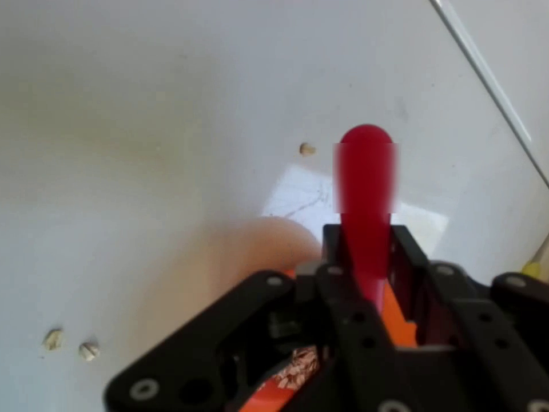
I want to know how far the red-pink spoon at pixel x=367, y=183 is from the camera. Approximately 15.3 centimetres.
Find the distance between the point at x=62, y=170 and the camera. Approximately 17.1 centimetres.
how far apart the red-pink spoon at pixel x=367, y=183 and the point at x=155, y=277 Approximately 11.0 centimetres.
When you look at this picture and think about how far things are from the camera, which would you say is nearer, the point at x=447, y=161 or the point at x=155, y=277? The point at x=155, y=277.
